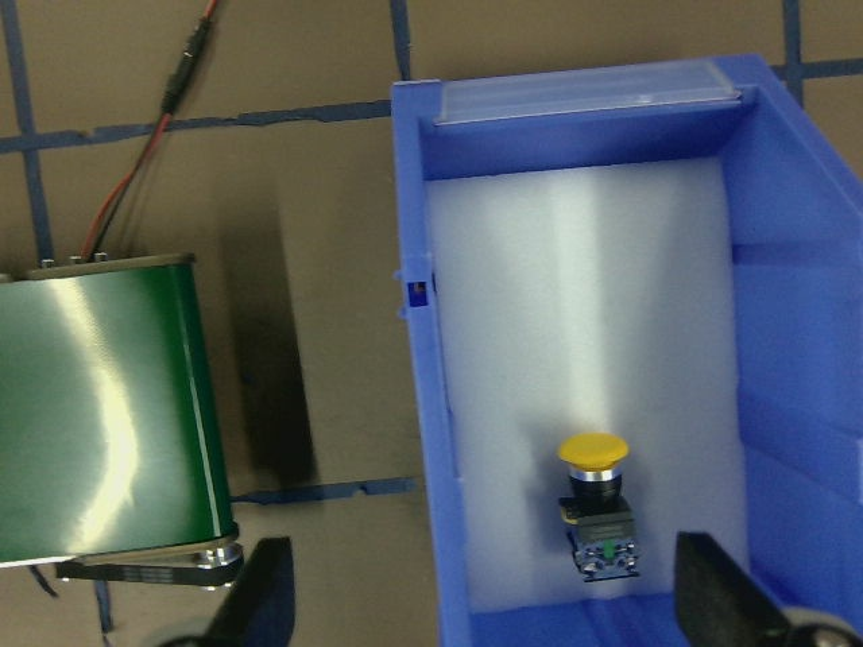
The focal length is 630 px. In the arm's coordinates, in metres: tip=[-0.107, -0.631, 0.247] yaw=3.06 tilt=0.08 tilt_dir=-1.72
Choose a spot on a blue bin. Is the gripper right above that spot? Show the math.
Blue bin: pixel (796, 201)
Where the gripper would land: (454, 408)
Gap right in the picture ≈ 0.166 m
Gap up in the picture ≈ 0.108 m
Picture right, in the arm's axes = (cos(yaw), sin(yaw)) = (cos(3.06), sin(3.06)) = (-0.997, 0.082)
Picture up, in the arm's axes = (-sin(yaw), cos(yaw)) = (-0.082, -0.997)
Move = gap right × picture right + gap up × picture up = 0.166 × (-0.997, 0.082) + 0.108 × (-0.082, -0.997) = (-0.174, -0.094) m
Goal = tip + move = (-0.107, -0.631) + (-0.174, -0.094) = (-0.281, -0.725) m
Distance to move = √((-0.174)² + (-0.094)²) = 0.198 m
Lined up (within 0.02 m)? 0.198 ≥ 0.02, so no
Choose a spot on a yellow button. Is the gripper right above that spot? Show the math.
Yellow button: pixel (591, 452)
Where the gripper would land: (454, 408)
Gap right in the picture ≈ 0.076 m
Gap up in the picture ≈ -0.024 m
Picture right, in the arm's axes = (cos(yaw), sin(yaw)) = (cos(3.06), sin(3.06)) = (-0.997, 0.082)
Picture up, in the arm's axes = (-sin(yaw), cos(yaw)) = (-0.082, -0.997)
Move = gap right × picture right + gap up × picture up = 0.076 × (-0.997, 0.082) + (-0.024) × (-0.082, -0.997) = (-0.074, 0.030) m
Goal = tip + move = (-0.107, -0.631) + (-0.074, 0.030) = (-0.181, -0.601) m
Distance to move = √((-0.074)² + 0.030²) = 0.080 m
Lined up (within 0.02 m)? 0.080 ≥ 0.02, so no
